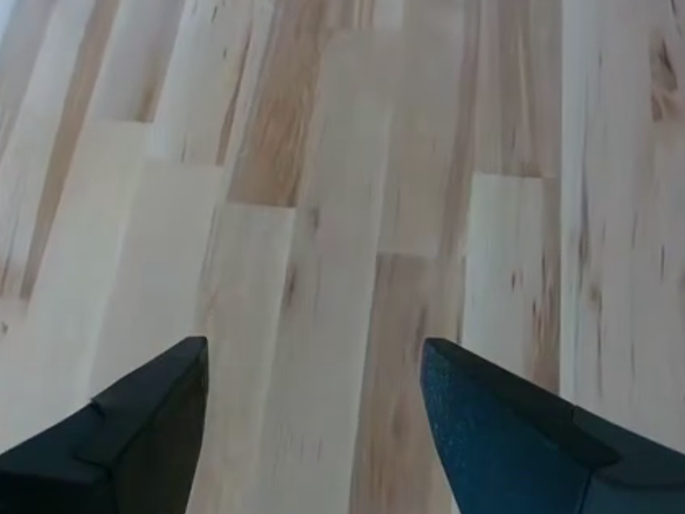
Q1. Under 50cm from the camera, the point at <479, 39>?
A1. yes

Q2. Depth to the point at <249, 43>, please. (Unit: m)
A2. ~0.315m

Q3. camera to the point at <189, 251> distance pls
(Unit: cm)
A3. ~27.2cm

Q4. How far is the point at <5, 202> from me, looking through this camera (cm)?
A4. ~28.1cm

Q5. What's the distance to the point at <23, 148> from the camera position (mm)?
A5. ~292mm

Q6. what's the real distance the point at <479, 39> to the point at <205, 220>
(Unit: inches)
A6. ~7.3in

